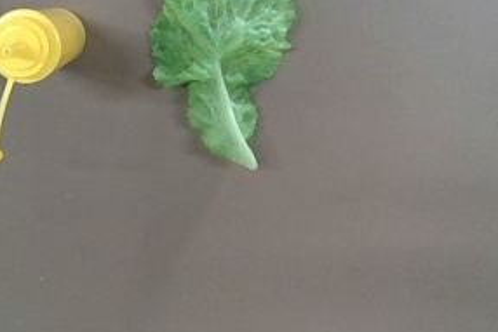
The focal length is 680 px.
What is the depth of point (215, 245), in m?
0.60
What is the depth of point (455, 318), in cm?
61.1
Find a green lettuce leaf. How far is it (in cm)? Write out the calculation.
Pixel: (228, 14)
Opposite edges: (152, 39), (274, 72)
Span in pixels = sqrt((274 - 152)^2 + (72 - 39)^2) = 126 px
True span: about 10.6 cm
Distance = focal length * true span / span in pixels = 680 * 10.6 / 126 = 57.2 cm
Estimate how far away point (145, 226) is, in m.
0.60
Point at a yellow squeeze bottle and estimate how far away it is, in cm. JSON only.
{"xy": [32, 44], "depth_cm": 42.1}
